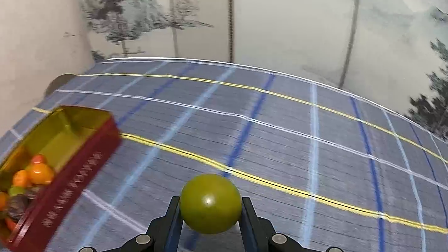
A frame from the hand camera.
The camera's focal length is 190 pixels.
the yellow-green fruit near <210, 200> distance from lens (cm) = 9.8
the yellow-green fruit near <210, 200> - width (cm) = 3.4
